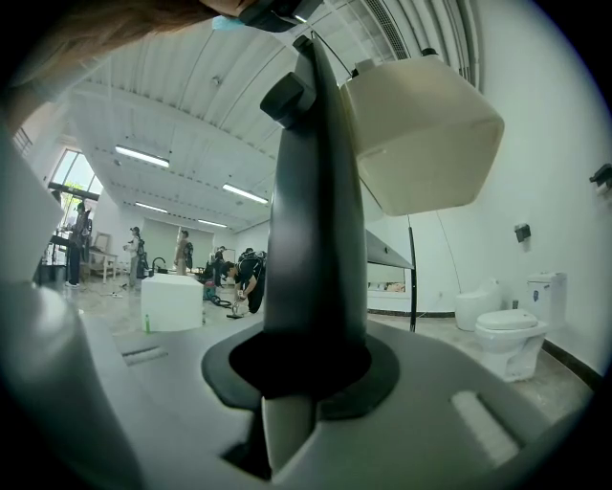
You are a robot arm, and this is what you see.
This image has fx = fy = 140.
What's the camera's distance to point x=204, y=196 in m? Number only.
3.61
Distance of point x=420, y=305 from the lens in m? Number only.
1.82
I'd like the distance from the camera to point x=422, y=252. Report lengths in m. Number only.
2.01
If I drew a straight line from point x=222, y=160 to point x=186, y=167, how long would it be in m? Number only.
0.90
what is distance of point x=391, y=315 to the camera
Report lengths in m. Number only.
2.09
